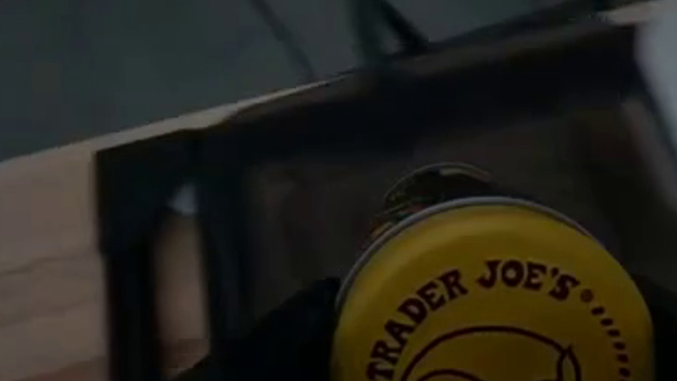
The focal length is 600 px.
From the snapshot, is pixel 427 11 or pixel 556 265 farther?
pixel 427 11

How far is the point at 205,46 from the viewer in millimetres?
1522

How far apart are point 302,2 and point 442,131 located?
125.0 centimetres

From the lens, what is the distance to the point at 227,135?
351mm

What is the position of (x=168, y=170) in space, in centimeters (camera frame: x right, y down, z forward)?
(-9.4, -1.1, 35.1)

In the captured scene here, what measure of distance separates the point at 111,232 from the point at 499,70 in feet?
0.756

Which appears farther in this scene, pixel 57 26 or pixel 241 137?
pixel 57 26

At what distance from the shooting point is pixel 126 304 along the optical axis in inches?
13.24

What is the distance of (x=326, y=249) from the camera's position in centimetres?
33.3

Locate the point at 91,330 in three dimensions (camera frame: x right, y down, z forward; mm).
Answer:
(-138, 79, 354)

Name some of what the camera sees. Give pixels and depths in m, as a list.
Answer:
- yellow lid (492, 356): 0.079 m

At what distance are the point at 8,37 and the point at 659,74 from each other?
1.791 metres

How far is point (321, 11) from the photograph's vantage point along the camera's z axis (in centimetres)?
147.0

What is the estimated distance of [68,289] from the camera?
36.6 centimetres

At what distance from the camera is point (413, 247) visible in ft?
0.264

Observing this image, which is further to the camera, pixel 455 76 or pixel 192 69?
pixel 192 69

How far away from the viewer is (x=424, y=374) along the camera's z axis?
3.18 inches

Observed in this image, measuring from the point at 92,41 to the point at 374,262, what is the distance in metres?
1.697
